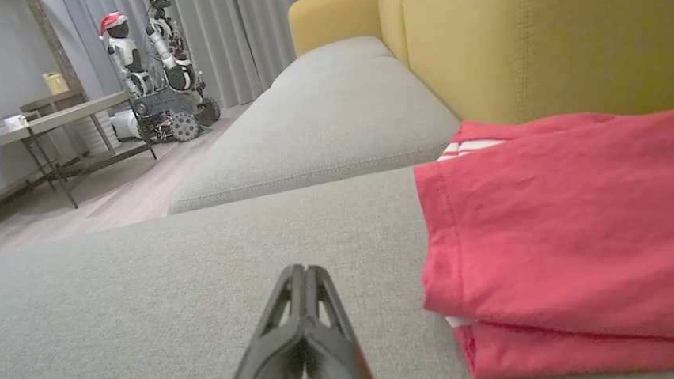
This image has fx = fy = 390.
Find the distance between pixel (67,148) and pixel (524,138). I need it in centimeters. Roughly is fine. 351
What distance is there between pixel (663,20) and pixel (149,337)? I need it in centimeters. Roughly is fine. 64
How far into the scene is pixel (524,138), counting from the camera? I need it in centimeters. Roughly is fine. 26
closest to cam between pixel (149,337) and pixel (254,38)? pixel (149,337)
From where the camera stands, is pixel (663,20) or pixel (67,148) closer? pixel (663,20)
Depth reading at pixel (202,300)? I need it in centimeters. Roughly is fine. 29
